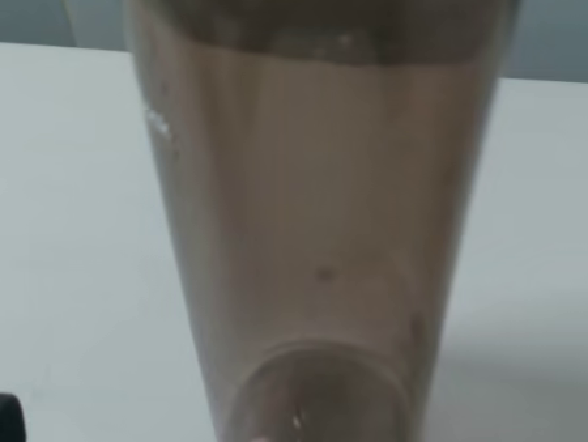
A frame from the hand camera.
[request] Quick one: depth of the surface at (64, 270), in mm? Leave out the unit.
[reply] 300
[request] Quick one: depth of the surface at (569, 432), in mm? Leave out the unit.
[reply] 254
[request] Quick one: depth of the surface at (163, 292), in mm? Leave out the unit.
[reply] 292
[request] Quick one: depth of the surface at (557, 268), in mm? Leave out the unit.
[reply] 301
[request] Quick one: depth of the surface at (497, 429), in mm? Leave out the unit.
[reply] 255
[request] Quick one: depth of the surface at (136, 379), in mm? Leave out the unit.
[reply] 267
